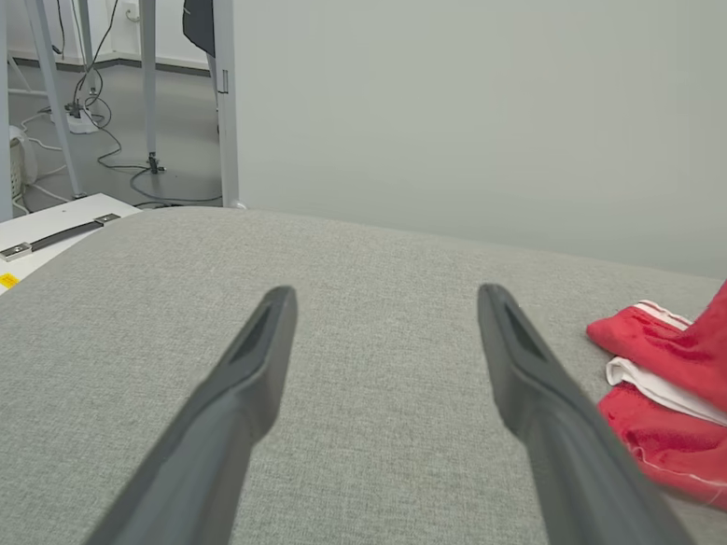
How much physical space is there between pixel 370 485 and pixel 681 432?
0.572 ft

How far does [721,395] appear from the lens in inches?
9.96

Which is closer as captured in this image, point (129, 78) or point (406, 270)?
point (406, 270)

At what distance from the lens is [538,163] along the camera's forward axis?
61.7cm

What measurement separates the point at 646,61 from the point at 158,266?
0.587 meters

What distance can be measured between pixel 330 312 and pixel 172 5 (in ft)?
8.434

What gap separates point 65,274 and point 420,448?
0.298 meters

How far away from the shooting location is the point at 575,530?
62 mm

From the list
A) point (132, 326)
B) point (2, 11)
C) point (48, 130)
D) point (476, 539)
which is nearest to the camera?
point (476, 539)

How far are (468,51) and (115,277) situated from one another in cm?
47.7

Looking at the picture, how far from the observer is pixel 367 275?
0.369 metres

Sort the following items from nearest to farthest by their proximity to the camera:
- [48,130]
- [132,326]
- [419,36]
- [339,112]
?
1. [132,326]
2. [419,36]
3. [339,112]
4. [48,130]

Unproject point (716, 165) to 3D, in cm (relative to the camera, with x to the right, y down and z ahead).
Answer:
(46.0, -14.0, 57.7)

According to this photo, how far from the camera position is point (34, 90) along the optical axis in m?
1.846

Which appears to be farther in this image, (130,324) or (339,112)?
(339,112)

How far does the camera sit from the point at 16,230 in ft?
2.322

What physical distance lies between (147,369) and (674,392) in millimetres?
315

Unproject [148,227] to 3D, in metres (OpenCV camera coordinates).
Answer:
(-0.200, -0.042, 0.425)

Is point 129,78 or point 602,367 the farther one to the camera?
point 129,78

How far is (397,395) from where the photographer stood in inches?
10.34

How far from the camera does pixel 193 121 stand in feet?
5.963

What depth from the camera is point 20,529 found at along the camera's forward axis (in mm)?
187

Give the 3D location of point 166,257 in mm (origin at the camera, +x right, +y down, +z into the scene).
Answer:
(-161, -13, 374)
